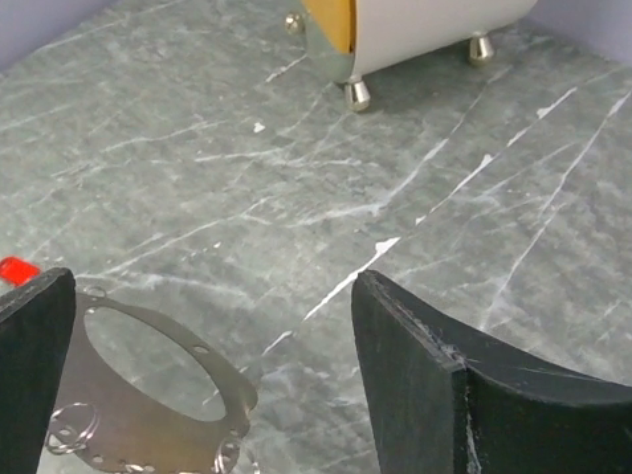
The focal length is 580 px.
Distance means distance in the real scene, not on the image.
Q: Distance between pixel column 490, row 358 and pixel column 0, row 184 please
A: Straight line: 57.4 cm.
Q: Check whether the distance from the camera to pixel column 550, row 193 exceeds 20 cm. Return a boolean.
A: true
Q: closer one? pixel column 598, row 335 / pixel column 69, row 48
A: Pixel column 598, row 335 is the nearer one.
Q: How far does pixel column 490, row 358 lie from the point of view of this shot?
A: About 9.0 cm from the camera.
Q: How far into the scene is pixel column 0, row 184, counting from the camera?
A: I'd say 54.3 cm.
